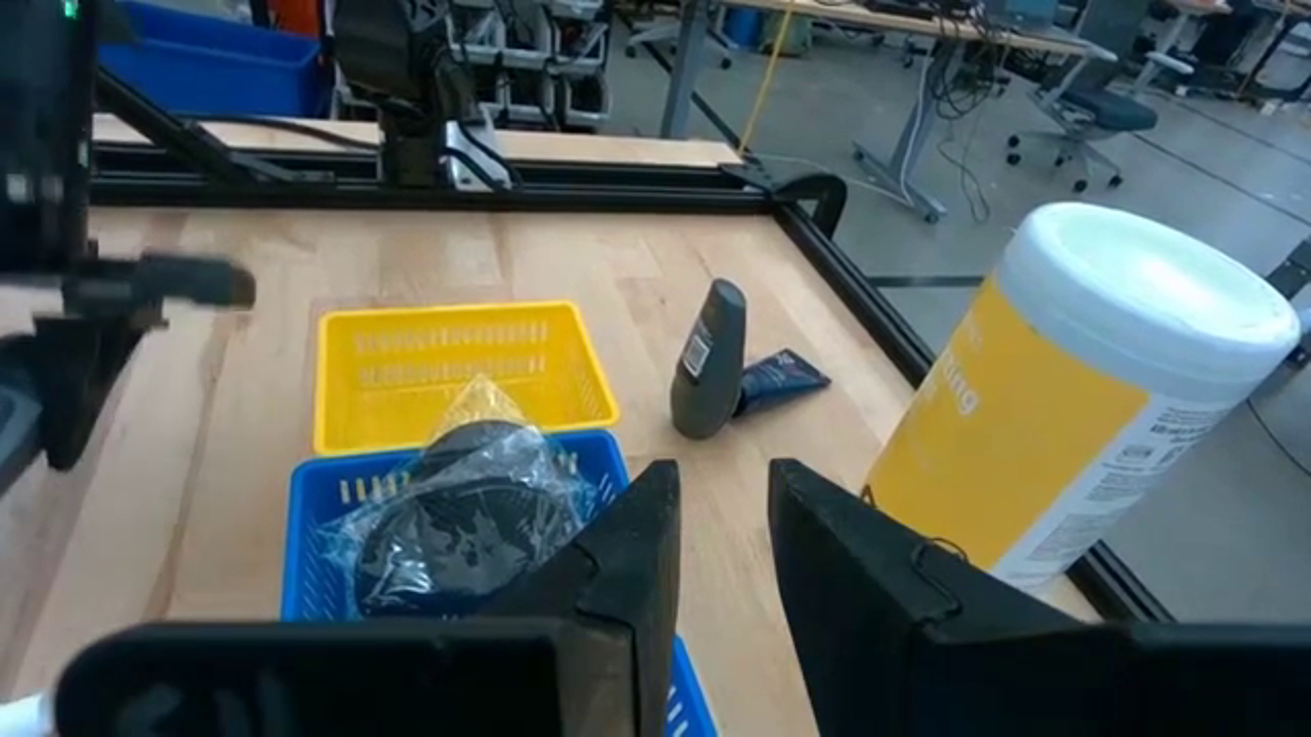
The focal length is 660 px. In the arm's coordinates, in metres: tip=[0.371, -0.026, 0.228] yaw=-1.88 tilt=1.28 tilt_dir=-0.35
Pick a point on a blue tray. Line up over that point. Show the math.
Blue tray: at (334, 482)
Spot straight below the gripper: below the image
Offset right in the image ≈ -0.137 m
Offset up in the image ≈ 0.135 m
Image right, in the arm's axes = (cos(yaw), sin(yaw)) = (cos(-1.88), sin(-1.88)) = (-0.304, -0.953)
Image up, in the arm's axes = (-sin(yaw), cos(yaw)) = (0.953, -0.304)
Move = offset right × image right + offset up × image up = -0.137 × (-0.304, -0.953) + 0.135 × (0.953, -0.304) = (0.170, 0.090) m
Goal = tip + move = (0.371, -0.026) + (0.170, 0.090) = (0.541, 0.064) m
Distance to move = √(0.170² + 0.090²) = 0.192 m
Lined up to begin with (within 0.02 m)? 0.192 ≥ 0.02, so no
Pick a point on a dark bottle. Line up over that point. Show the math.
Dark bottle: at (707, 371)
Spot straight below the gripper: below the image
Offset right in the image ≈ 0.043 m
Offset up in the image ≈ 0.243 m
Image right, in the arm's axes = (cos(yaw), sin(yaw)) = (cos(-1.88), sin(-1.88)) = (-0.304, -0.953)
Image up, in the arm's axes = (-sin(yaw), cos(yaw)) = (0.953, -0.304)
Move = offset right × image right + offset up × image up = 0.043 × (-0.304, -0.953) + 0.243 × (0.953, -0.304) = (0.219, -0.115) m
Goal = tip + move = (0.371, -0.026) + (0.219, -0.115) = (0.590, -0.141) m
Distance to move = √(0.219² + (-0.115)²) = 0.247 m
Lined up to begin with (within 0.02 m)? 0.247 ≥ 0.02, so no
